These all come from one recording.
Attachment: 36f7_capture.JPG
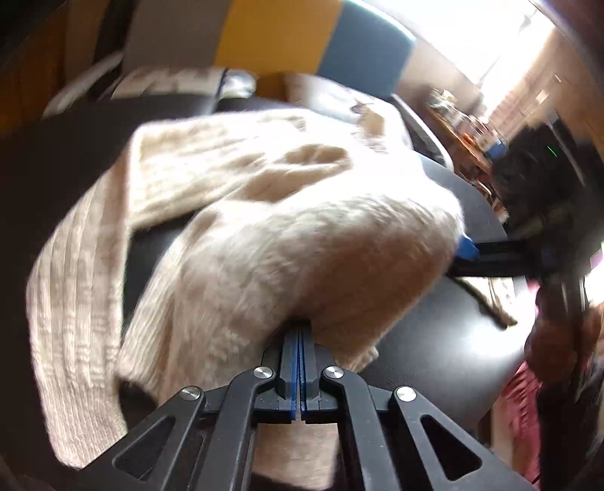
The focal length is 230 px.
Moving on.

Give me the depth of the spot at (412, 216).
109 mm
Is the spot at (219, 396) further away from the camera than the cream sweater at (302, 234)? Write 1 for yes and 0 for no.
0
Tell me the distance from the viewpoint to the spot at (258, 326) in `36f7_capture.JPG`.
106 mm
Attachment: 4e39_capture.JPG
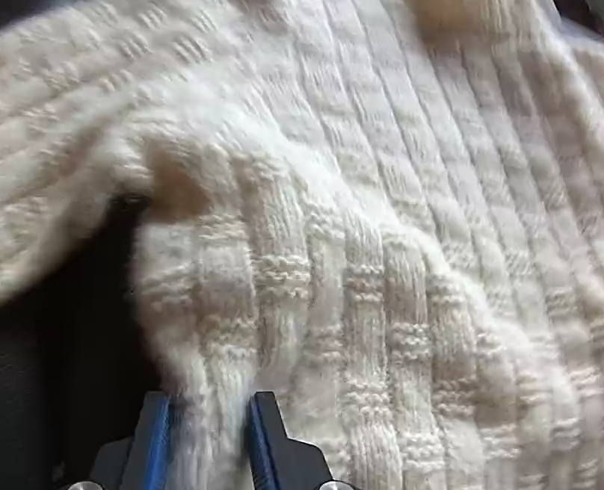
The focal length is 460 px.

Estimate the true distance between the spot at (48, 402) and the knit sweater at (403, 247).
132 mm
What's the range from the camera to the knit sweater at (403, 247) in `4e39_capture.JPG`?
156 mm
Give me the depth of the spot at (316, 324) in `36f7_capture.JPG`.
120 mm
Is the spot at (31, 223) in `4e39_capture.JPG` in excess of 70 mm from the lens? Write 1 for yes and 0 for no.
1
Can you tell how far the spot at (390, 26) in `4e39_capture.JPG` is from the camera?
232 mm
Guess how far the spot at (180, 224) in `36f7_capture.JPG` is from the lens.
188 mm
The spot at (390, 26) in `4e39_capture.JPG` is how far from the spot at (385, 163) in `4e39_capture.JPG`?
97 mm
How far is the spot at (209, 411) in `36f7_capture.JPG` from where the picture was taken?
61 mm
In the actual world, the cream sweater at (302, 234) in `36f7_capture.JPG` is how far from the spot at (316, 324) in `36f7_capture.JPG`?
47 mm
